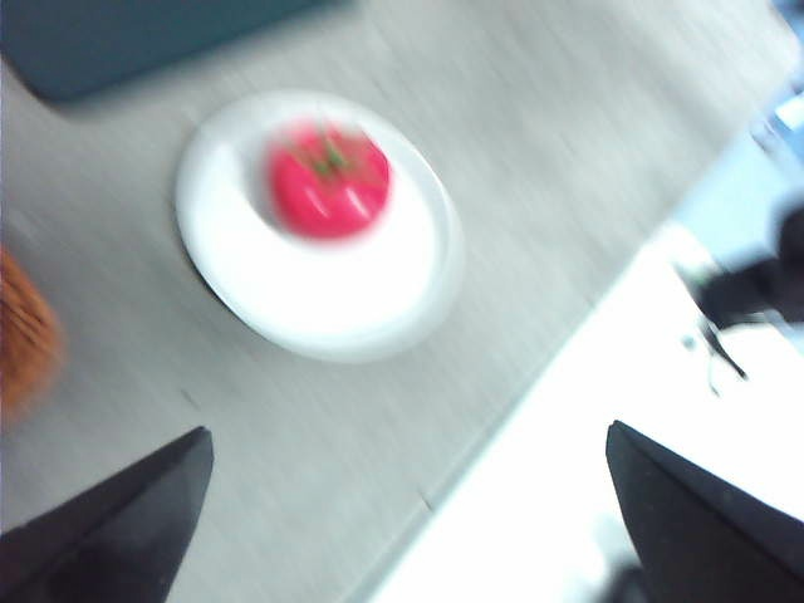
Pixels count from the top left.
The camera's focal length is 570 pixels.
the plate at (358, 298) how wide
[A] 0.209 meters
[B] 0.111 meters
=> A
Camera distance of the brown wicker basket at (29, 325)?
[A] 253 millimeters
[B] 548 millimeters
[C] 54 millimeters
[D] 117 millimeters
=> A
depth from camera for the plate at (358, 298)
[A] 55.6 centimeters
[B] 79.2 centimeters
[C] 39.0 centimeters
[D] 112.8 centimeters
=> C
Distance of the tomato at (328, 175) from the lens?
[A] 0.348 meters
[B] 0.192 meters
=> A
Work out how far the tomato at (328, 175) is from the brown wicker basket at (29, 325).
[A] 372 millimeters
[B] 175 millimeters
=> B
